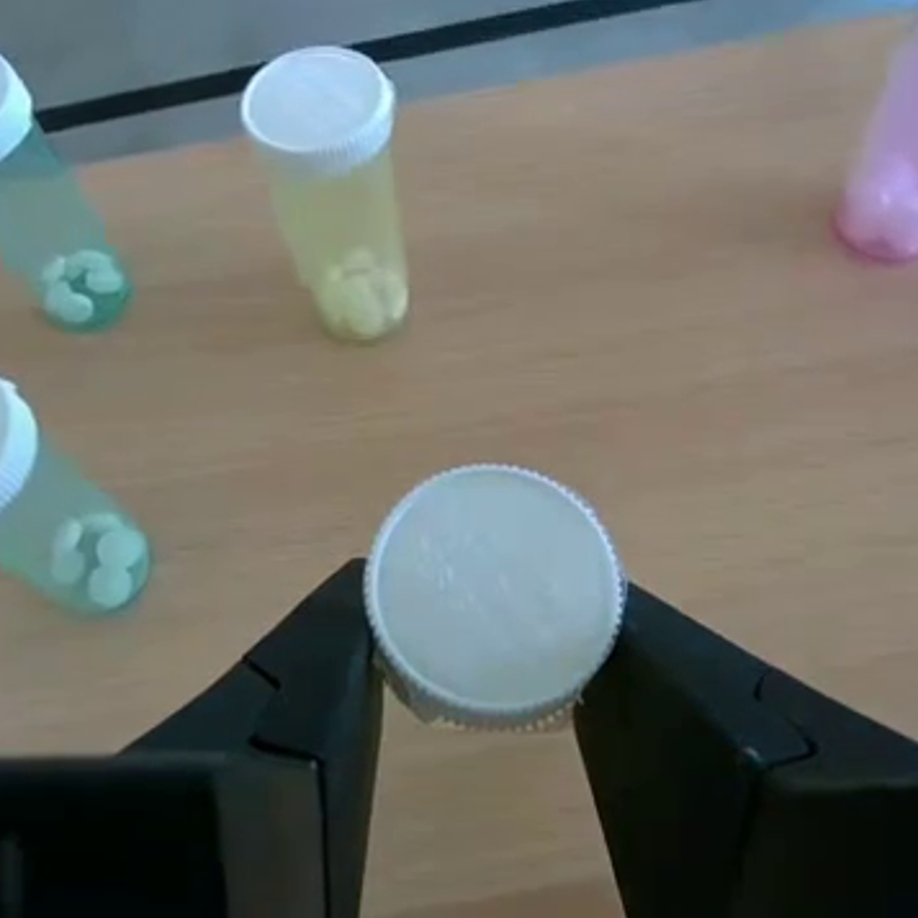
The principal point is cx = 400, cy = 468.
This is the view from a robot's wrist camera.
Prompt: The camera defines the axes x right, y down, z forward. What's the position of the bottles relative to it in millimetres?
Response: [-15, -51, 153]

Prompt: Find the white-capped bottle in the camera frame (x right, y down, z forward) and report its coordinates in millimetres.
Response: [10, 13, 88]

